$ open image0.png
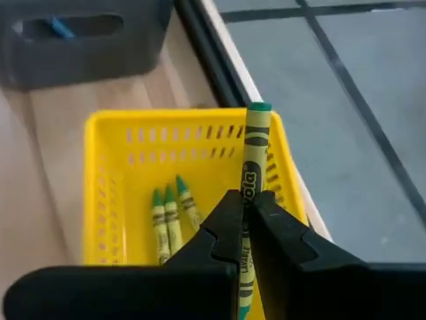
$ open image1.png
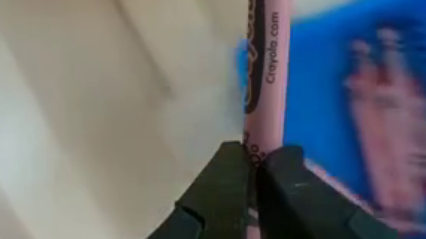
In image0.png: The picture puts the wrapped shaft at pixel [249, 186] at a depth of 101mm.
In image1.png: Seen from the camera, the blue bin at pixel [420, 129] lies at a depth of 249mm.
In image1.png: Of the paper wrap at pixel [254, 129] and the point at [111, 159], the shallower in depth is the paper wrap at pixel [254, 129].
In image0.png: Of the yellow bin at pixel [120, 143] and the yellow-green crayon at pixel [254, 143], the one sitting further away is the yellow bin.
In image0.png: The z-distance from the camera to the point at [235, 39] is 1388mm.
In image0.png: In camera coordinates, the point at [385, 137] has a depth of 1384mm.
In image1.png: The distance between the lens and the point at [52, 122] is 223mm.
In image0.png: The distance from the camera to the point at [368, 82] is 1507mm.
